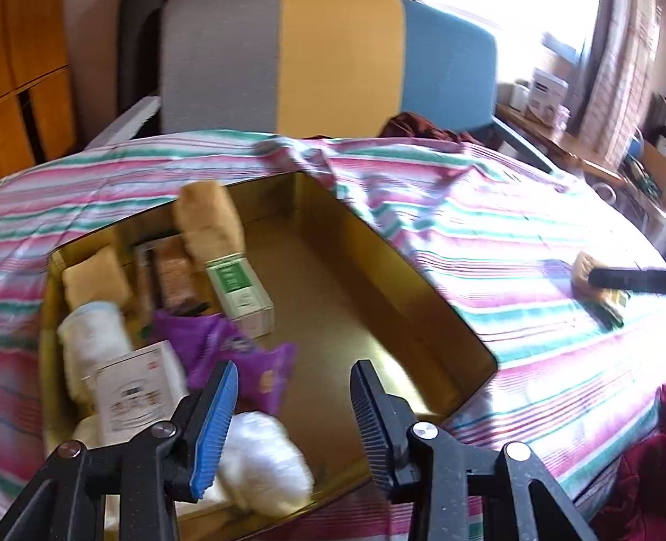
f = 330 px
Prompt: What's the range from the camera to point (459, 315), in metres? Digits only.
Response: 0.217

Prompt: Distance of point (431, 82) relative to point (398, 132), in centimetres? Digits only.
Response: 38.5

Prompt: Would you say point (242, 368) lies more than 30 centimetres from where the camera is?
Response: No.

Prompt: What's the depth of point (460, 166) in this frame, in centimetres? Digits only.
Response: 49.9

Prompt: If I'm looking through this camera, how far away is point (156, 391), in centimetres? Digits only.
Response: 14.8

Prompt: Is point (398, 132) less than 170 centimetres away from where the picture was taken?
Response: Yes.

